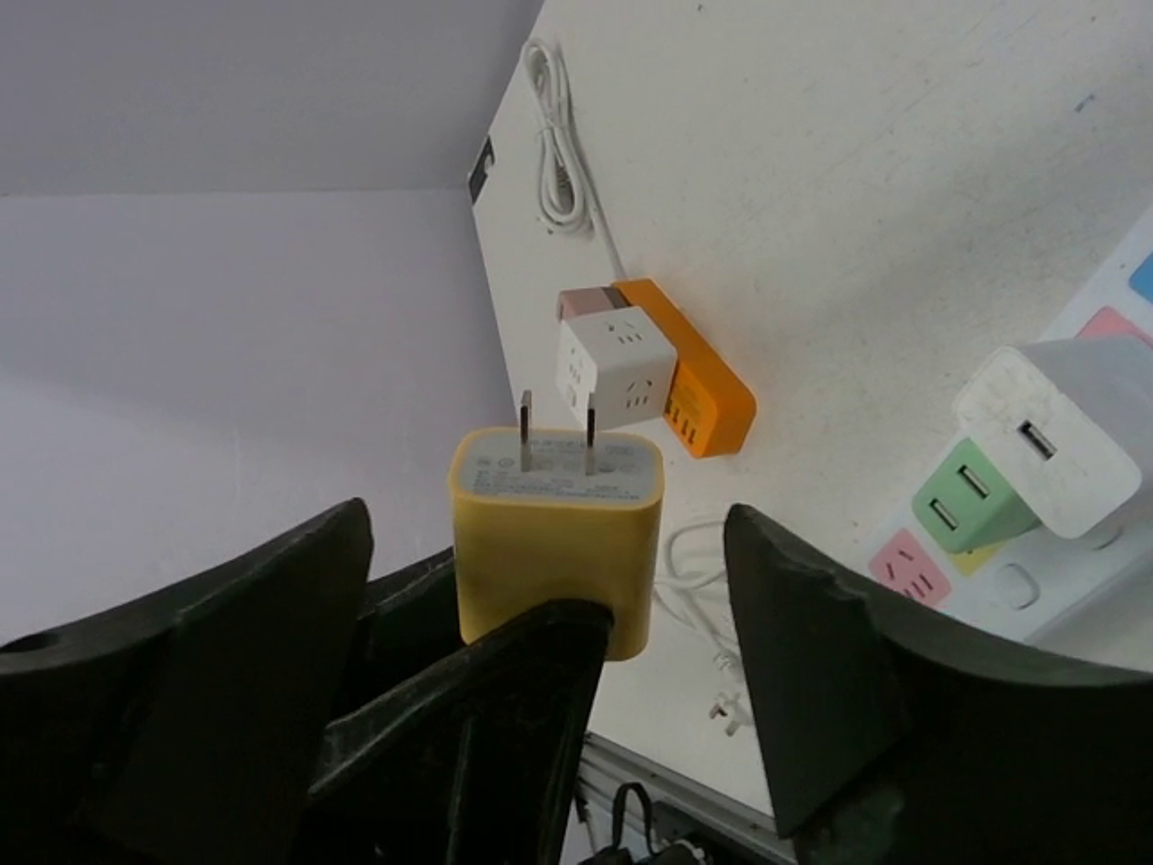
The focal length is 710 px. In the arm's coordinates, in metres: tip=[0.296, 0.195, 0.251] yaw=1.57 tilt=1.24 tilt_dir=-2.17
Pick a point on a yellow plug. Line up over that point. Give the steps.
Yellow plug: at (553, 505)
Going straight down, the gripper lands at: (547, 521)
Error right in the picture ≈ 0.013 m
Error up in the picture ≈ 0.009 m
Picture right, in the arm's axes = (cos(yaw), sin(yaw)) = (cos(1.57), sin(1.57)) = (0.001, 1.000)
Picture up, in the arm's axes = (-sin(yaw), cos(yaw)) = (-1.000, 0.001)
Move = error right · picture right + error up · picture up = 0.013 · (0.001, 1.000) + 0.009 · (-1.000, 0.001) = (-0.009, 0.013) m
Target = tip + move = (0.296, 0.195) + (-0.009, 0.013) = (0.287, 0.208) m
Distance to move = √((-0.009)² + 0.013²) = 0.016 m
Lined up already (within 0.02 m)? 0.016 < 0.02, so yes
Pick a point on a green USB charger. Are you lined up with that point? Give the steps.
Green USB charger: at (966, 505)
Going straight down, the gripper lands at: (547, 521)
Error right in the picture ≈ -0.021 m (measured parallel to the ground, though from here the point appears right of the landing spot)
Error up in the picture ≈ -0.032 m (measured parallel to the ground, though from here the point appears above the landing spot)
Picture right, in the arm's axes = (cos(yaw), sin(yaw)) = (cos(1.57), sin(1.57)) = (0.001, 1.000)
Picture up, in the arm's axes = (-sin(yaw), cos(yaw)) = (-1.000, 0.001)
Move = error right · picture right + error up · picture up = -0.021 · (0.001, 1.000) + (-0.032) · (-1.000, 0.001) = (0.032, -0.021) m
Target = tip + move = (0.296, 0.195) + (0.032, -0.021) = (0.328, 0.174) m
Distance to move = √(0.032² + (-0.021)²) = 0.038 m
Lined up (within 0.02 m)? 0.038 ≥ 0.02, so no
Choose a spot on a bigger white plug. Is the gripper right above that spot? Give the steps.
Bigger white plug: at (1058, 413)
Going straight down, the gripper lands at: (547, 521)
Error right in the picture ≈ 0.008 m
Error up in the picture ≈ 0.010 m
Picture right, in the arm's axes = (cos(yaw), sin(yaw)) = (cos(1.57), sin(1.57)) = (0.001, 1.000)
Picture up, in the arm's axes = (-sin(yaw), cos(yaw)) = (-1.000, 0.001)
Move = error right · picture right + error up · picture up = 0.008 · (0.001, 1.000) + 0.010 · (-1.000, 0.001) = (-0.010, 0.008) m
Target = tip + move = (0.296, 0.195) + (-0.010, 0.008) = (0.286, 0.203) m
Distance to move = √((-0.010)² + 0.008²) = 0.013 m
Lined up (within 0.02 m)? 0.013 < 0.02, so yes
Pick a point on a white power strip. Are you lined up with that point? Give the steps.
White power strip: at (1015, 590)
Going straight down, the gripper lands at: (547, 521)
Error right in the picture ≈ -0.027 m (measured parallel to the ground, though from here the point appears right of the landing spot)
Error up in the picture ≈ -0.077 m
Picture right, in the arm's axes = (cos(yaw), sin(yaw)) = (cos(1.57), sin(1.57)) = (0.001, 1.000)
Picture up, in the arm's axes = (-sin(yaw), cos(yaw)) = (-1.000, 0.001)
Move = error right · picture right + error up · picture up = -0.027 · (0.001, 1.000) + (-0.077) · (-1.000, 0.001) = (0.077, -0.027) m
Target = tip + move = (0.296, 0.195) + (0.077, -0.027) = (0.373, 0.168) m
Distance to move = √(0.077² + (-0.027)²) = 0.082 m
Lined up (within 0.02 m)? 0.082 ≥ 0.02, so no
